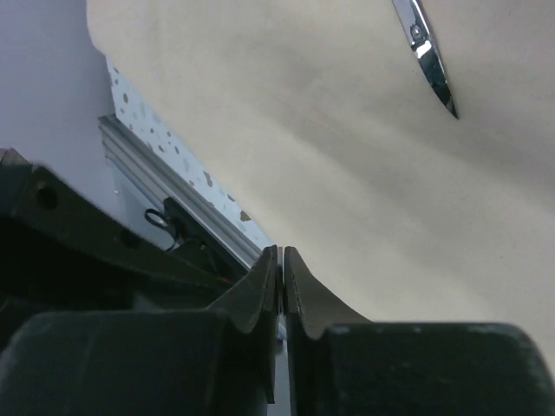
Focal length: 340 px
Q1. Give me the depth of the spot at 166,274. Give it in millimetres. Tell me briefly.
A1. It's 137 mm away.

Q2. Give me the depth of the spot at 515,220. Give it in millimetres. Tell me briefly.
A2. It's 172 mm away.

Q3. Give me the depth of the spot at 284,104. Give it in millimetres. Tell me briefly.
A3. It's 249 mm away.

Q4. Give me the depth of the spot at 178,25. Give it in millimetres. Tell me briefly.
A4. It's 297 mm away.

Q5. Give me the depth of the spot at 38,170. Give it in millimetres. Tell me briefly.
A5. It's 106 mm away.

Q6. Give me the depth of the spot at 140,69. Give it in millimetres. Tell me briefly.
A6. It's 377 mm away.

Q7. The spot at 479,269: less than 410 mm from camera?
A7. Yep.

